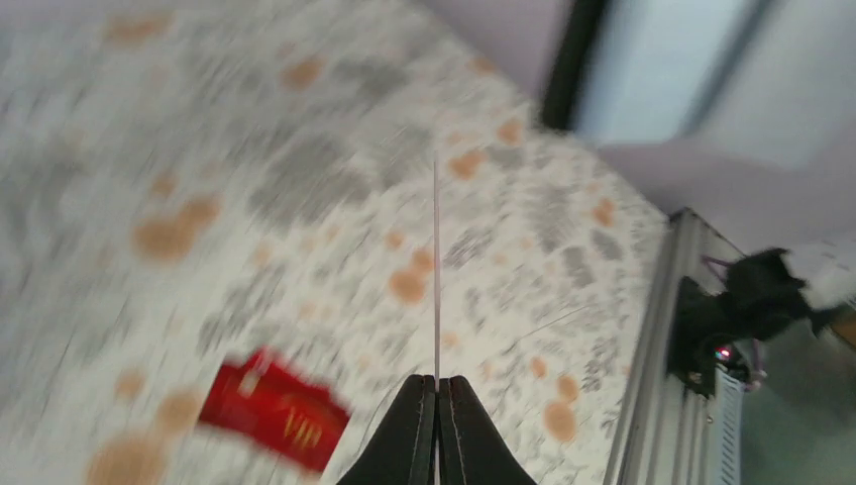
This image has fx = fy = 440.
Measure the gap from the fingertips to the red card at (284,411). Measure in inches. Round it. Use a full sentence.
From the fingertips, the distance to the red card at (284,411) comes to 11 inches.
